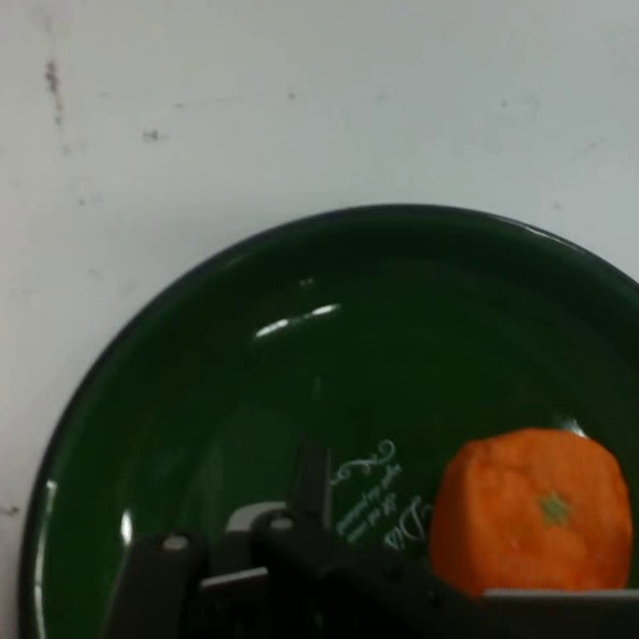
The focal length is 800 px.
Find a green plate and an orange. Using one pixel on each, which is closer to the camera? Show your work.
Green plate: at (212, 400), depth: about 27.3 cm
Orange: at (531, 514), depth: about 21.4 cm
Depths: 21.4 < 27.3
Closer: orange
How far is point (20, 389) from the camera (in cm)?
29.3
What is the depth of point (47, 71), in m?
0.357
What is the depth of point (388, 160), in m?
0.324
